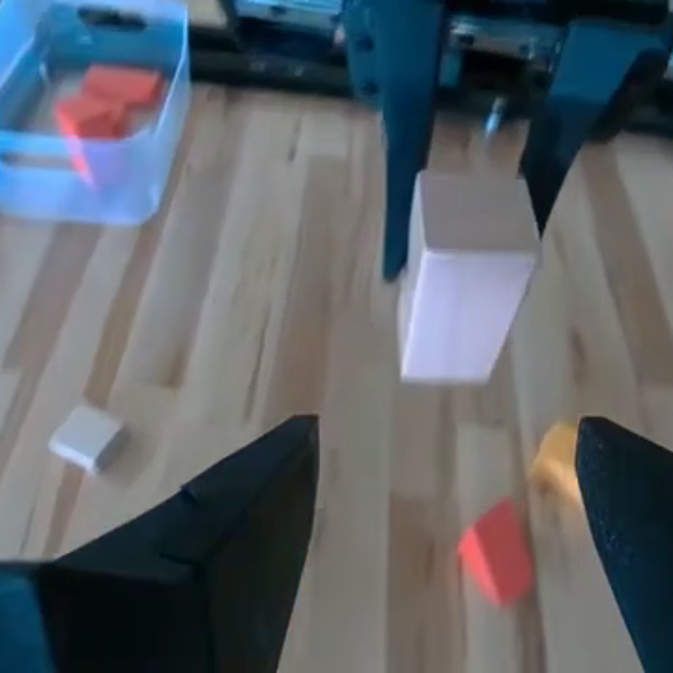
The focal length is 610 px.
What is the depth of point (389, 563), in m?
0.345
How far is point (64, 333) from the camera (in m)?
0.402
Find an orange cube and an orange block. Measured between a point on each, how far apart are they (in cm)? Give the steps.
Orange cube: at (129, 85), depth ≈ 53.0 cm
Orange block: at (496, 558), depth ≈ 33.2 cm
Gap across the image ≈ 45.2 cm
Depth gap = 53.0 - 33.2 = 19.8 cm
Straight-line distance = sqrt(gap across the image^2 + depth gap^2) = sqrt(45.2^2 + 19.8^2) = 49.3 cm
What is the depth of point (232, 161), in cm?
52.0
